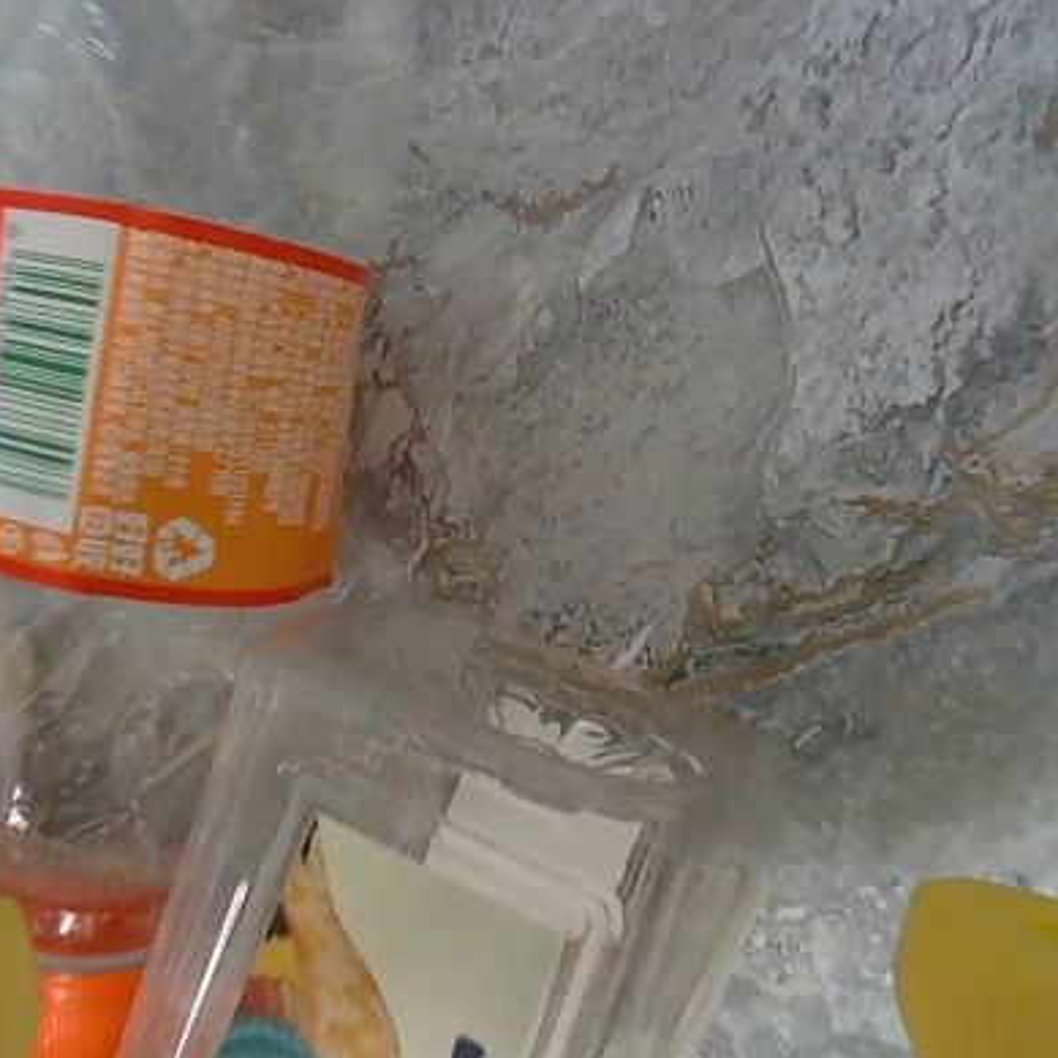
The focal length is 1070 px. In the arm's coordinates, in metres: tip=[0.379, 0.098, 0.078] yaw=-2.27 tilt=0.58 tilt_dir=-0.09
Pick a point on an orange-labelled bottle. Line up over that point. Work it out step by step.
Orange-labelled bottle: pixel (140, 390)
Spot straight below the gripper: (475, 933)
Gap right in the image ≈ -0.036 m
Gap up in the image ≈ 0.052 m
Image right, in the arm's axes = (cos(yaw), sin(yaw)) = (cos(-2.27), sin(-2.27)) = (-0.644, -0.765)
Image up, in the arm's axes = (-sin(yaw), cos(yaw)) = (0.765, -0.644)
Move = gap right * image right + gap up * image up = -0.036 * (-0.644, -0.765) + 0.052 * (0.765, -0.644) = (0.063, -0.006) m
New position = tip + move = (0.379, 0.098) + (0.063, -0.006) = (0.442, 0.092) m
Distance to move = sqrt(0.063^2 + (-0.006)^2) = 0.063 m
Lined up already (within 0.02 m)? 0.063 >= 0.02, so no
